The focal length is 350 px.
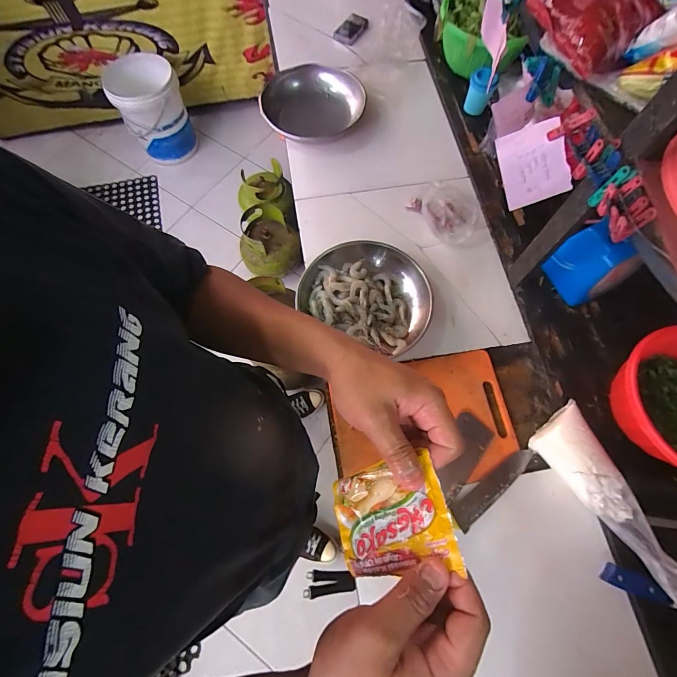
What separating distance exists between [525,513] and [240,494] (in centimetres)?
48.6

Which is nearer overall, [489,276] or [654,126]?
[654,126]

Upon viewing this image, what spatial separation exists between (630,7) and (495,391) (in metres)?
0.556

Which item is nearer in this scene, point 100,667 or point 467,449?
point 100,667

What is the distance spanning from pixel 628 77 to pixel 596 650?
0.773 meters

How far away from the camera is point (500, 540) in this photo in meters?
0.554

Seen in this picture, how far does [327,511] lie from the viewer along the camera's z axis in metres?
1.307

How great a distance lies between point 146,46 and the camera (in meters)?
1.777

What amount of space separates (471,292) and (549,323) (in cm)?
15.8

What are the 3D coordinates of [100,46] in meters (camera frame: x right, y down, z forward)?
(-1.186, -1.451, 1.734)

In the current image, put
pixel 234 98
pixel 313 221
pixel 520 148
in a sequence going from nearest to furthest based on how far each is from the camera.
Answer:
pixel 520 148 → pixel 313 221 → pixel 234 98

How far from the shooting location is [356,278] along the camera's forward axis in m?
0.687

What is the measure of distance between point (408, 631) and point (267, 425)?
9.23 inches

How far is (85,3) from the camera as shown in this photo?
1.587 metres

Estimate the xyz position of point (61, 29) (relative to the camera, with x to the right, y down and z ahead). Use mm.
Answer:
(-1316, -1466, 1655)

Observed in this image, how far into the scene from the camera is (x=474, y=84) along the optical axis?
830 millimetres

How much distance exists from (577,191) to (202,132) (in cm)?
226.3

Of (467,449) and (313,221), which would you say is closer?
(467,449)

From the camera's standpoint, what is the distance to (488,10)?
61.4 cm

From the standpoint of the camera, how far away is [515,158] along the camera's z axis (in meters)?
0.494

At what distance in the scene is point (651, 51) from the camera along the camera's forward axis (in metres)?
0.433

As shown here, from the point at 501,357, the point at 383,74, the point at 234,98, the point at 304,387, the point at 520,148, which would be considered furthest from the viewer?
the point at 234,98

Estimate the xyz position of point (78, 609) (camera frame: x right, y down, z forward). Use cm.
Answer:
(-12.9, 13.4, 17.3)
